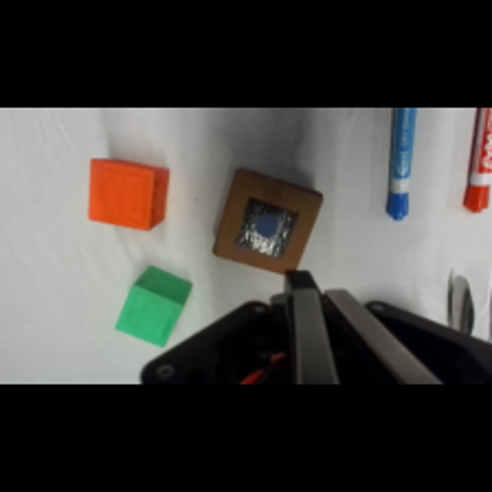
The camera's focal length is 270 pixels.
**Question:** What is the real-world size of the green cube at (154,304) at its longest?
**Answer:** Roughly 0.074 m.

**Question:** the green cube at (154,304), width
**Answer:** Roughly 0.051 m.

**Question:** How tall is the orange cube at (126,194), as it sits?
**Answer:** Roughly 0.052 m.

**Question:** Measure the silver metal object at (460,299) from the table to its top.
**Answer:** Roughly 0.016 m.

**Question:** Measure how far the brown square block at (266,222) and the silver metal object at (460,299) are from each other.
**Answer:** Roughly 0.262 m.

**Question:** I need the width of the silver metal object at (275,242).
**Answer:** Roughly 0.049 m.

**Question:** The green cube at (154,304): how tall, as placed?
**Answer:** Roughly 0.053 m.

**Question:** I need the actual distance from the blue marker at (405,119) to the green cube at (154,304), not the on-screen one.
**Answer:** Roughly 0.310 m.

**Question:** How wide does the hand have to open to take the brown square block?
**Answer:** Roughly 0.088 m.

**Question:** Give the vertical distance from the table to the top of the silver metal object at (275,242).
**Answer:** Roughly 0.037 m.

